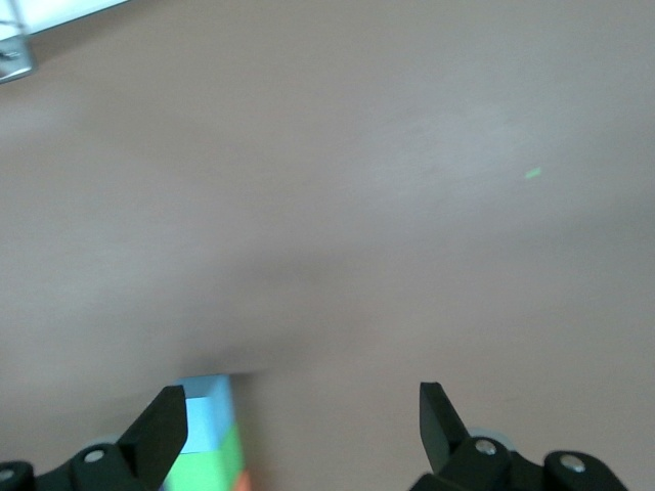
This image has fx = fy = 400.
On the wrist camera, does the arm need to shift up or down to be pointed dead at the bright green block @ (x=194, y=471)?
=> Down.
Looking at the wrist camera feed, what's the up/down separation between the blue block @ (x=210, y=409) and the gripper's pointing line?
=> Down: 13.8 cm.
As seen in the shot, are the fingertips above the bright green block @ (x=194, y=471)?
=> Yes.
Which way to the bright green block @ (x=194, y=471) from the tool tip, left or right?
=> Left.
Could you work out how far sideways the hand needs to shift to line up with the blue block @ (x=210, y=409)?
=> Left: 11.2 cm.
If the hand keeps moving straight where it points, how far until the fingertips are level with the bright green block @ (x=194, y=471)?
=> 22.2 cm.
